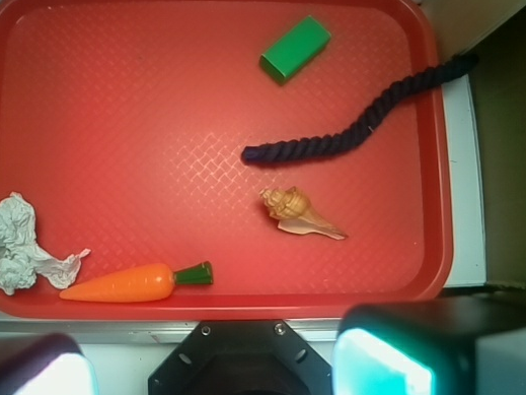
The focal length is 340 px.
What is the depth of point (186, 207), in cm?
28.5
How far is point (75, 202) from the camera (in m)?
0.28
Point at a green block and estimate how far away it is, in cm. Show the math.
Location: (295, 49)
Endpoints: (267, 74), (322, 25)
Size in the image = sqrt((322 - 267)**2 + (74 - 25)**2) = 74 px
Actual size ~ 6.6 cm
Depth = focal length * actual size / size in the image = 340 * 6.6 / 74 = 30.3 cm
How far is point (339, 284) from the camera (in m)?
0.29
